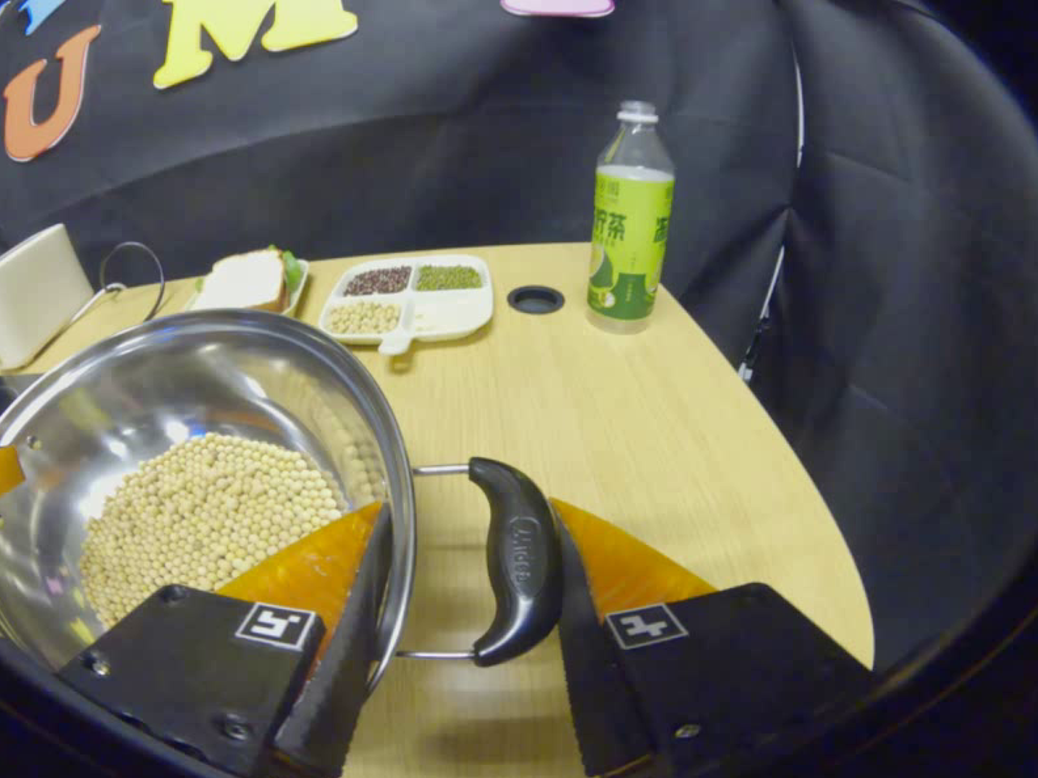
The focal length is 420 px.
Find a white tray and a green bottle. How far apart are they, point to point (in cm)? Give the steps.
White tray: at (442, 313), depth ≈ 36.7 cm
Green bottle: at (634, 166), depth ≈ 25.8 cm
Offset across the image ≈ 18.1 cm
Depth offset = 36.7 − 25.8 = 10.9 cm
Straight-line distance = √(offset across the image² + depth offset²) = √(18.1² + 10.9²) = 21.1 cm
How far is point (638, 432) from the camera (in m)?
0.25
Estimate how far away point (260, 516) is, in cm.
17.5
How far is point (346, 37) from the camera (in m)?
0.44
